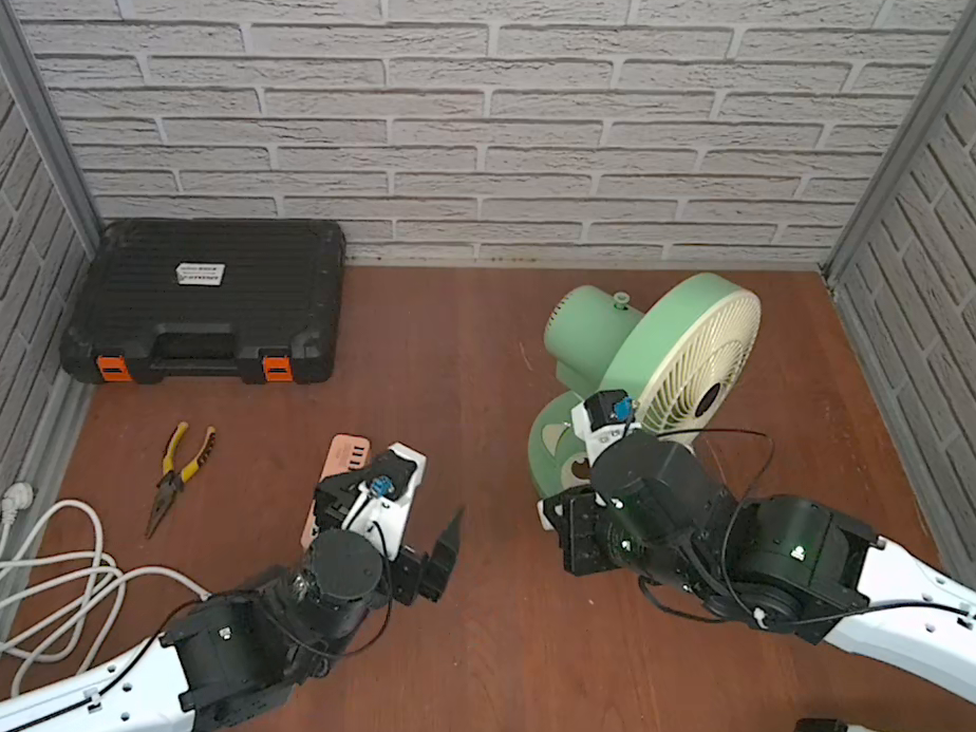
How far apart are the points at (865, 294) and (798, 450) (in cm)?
33.8
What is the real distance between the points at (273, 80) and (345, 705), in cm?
76.9
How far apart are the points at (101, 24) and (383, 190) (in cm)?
42.9
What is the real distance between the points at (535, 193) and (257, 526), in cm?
62.5
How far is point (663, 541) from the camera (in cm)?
52.6
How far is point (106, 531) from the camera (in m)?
0.92
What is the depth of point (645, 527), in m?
0.52
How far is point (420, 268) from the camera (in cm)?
122.6
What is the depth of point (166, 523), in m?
0.95
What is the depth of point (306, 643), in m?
0.55
